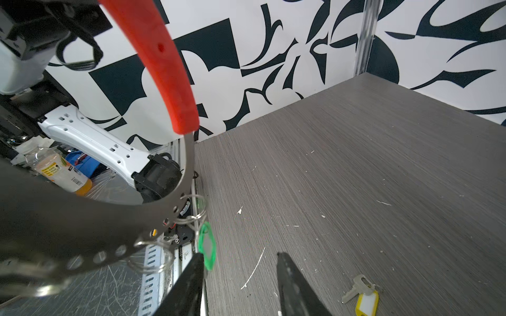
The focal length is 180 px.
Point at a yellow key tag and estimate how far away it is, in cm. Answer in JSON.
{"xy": [368, 301], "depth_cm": 25.9}
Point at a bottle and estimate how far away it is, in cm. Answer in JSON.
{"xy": [44, 160], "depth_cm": 51.9}
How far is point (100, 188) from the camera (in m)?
0.604
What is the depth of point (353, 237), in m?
0.320
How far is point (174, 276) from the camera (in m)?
0.353
